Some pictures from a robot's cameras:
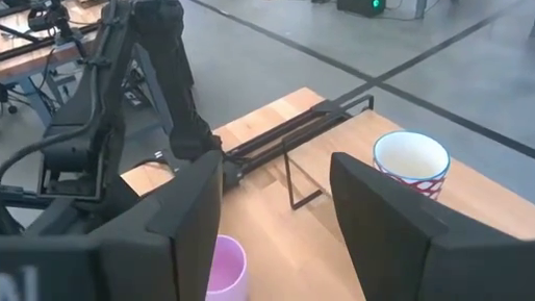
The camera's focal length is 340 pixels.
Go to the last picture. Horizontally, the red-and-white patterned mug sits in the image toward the right.
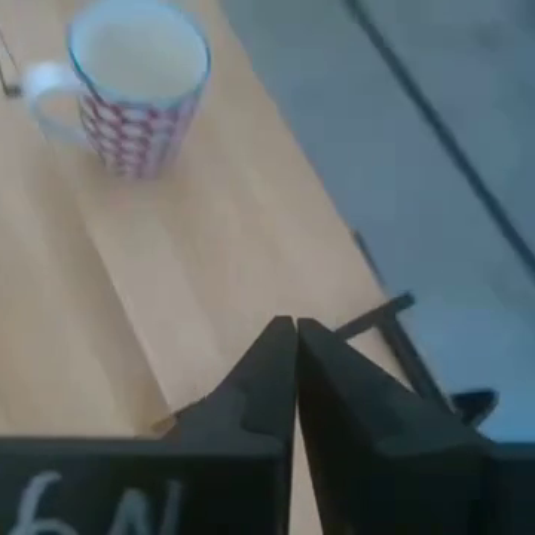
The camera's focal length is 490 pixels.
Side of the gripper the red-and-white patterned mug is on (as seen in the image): left
